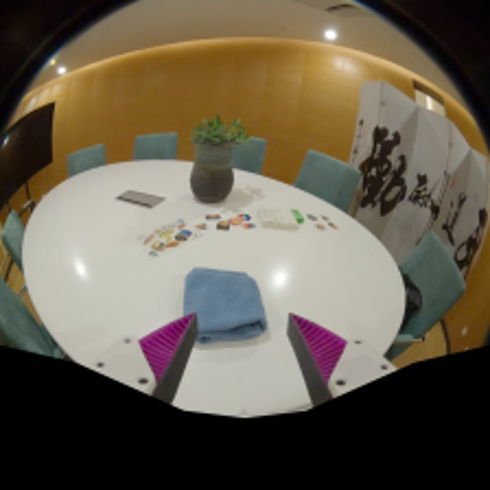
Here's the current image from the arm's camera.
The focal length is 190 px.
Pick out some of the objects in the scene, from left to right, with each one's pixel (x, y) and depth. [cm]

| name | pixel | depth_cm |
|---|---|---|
| gray flat box | [138, 197] | 84.1 |
| teal chair | [149, 145] | 158.2 |
| dark gray vase | [213, 171] | 75.3 |
| green potted plant | [213, 141] | 66.6 |
| folded blue cloth | [226, 305] | 39.2 |
| colorful sticker | [239, 219] | 77.6 |
| teal chair | [248, 156] | 159.5 |
| teal chair | [322, 176] | 135.6 |

